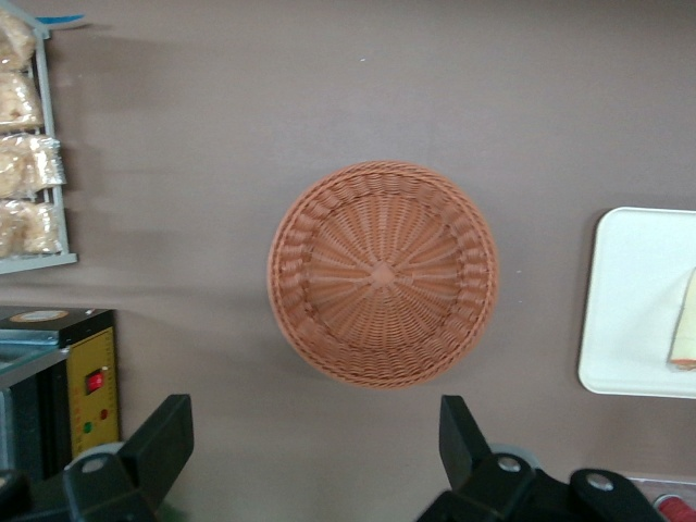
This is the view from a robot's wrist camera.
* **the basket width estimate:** 291 mm
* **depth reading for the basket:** 581 mm
